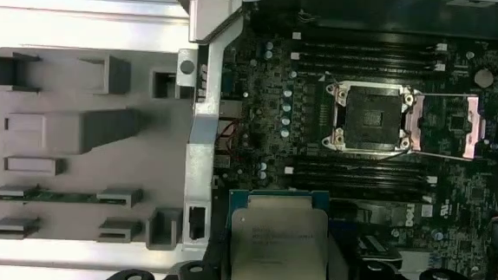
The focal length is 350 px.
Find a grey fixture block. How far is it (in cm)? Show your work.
Pixel: (164, 226)
Endpoints: (163, 208), (163, 250)
Span in pixels = 250 - 208 = 42 px
Physical span ~ 4.3 cm
Distance = focal length * physical span / span in pixels = 350 * 4.3 / 42 = 35.8 cm
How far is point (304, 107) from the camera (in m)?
0.358
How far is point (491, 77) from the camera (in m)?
0.358
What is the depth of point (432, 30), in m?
0.341
